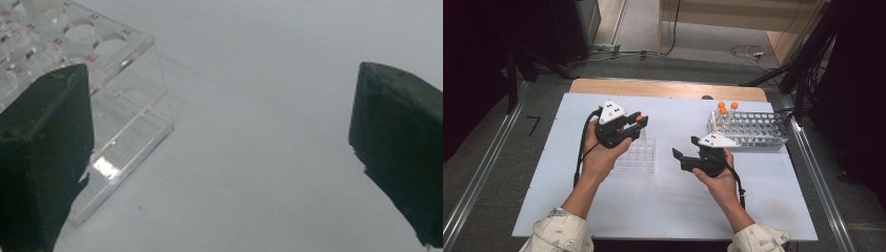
For this image, determine the depth of the point at <233, 104>. (in millimeters) Format: JSON

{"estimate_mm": 247}

Which would the camera see as farther away: the point at <401, 36> or the point at <397, 250>? Format: JSON

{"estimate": "point at <401, 36>"}

What's the camera depth reading for the point at <158, 205>? (in millimeters) Format: JSON

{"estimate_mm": 205}

Let me know whether the point at <140, 199> is farther from the camera than 100 millimetres. Format: JSON

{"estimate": true}

Measure the straight-line distance from the point at <393, 57> to the point at <397, 250>. (in millimeters) Format: JSON

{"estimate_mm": 134}

Please report the distance between the lens and the point at <431, 50>. (in millimeters) Format: JSON

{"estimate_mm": 268}

